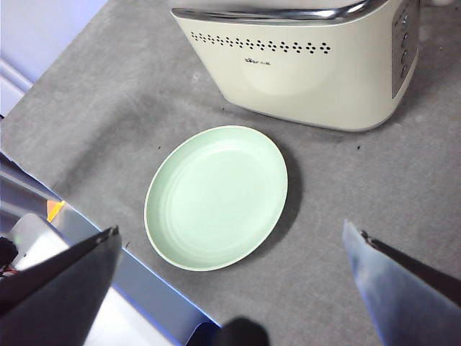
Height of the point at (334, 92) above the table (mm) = 84
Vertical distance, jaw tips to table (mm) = 231
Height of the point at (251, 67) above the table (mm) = 109
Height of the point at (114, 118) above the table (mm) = 0
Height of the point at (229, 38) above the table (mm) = 148
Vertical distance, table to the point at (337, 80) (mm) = 103
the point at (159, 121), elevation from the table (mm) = 0
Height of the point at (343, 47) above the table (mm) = 143
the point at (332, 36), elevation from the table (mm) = 155
